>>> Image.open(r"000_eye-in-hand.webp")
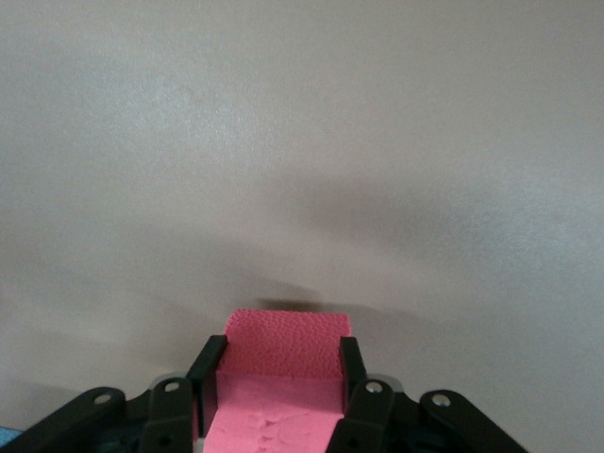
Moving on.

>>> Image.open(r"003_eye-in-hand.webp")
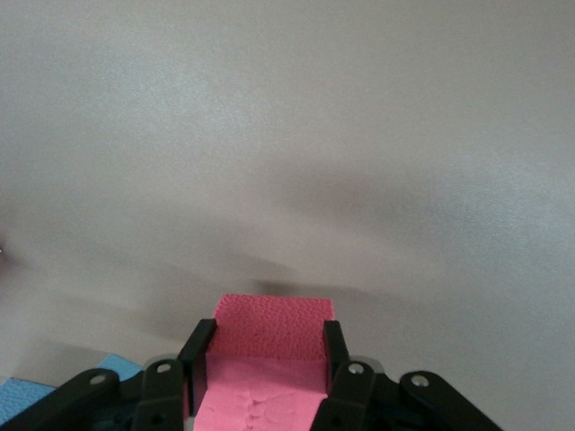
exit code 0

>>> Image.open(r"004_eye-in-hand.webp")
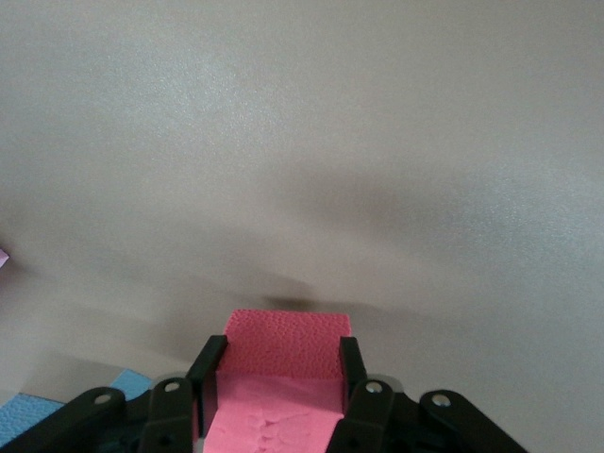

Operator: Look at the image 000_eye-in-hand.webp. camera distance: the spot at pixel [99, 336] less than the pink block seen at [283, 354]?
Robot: no
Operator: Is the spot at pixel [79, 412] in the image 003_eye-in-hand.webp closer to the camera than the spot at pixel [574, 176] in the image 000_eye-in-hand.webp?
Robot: yes
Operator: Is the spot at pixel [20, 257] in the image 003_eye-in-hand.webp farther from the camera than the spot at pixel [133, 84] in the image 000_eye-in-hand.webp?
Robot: yes
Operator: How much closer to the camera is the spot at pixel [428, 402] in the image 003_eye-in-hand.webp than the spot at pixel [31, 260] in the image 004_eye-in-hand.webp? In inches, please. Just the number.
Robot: 5.2
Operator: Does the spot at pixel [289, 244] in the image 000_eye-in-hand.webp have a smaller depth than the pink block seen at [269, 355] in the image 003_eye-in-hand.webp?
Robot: no
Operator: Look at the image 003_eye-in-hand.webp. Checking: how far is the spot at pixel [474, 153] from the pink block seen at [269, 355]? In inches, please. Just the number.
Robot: 6.6
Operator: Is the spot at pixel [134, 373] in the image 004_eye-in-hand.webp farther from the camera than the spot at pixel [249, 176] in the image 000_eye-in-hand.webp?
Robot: yes
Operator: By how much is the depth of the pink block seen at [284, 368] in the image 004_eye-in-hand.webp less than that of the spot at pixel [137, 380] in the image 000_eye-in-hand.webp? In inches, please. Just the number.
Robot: 3.5
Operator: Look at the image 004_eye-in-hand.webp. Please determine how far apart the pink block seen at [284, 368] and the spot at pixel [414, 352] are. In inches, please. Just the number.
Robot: 4.5
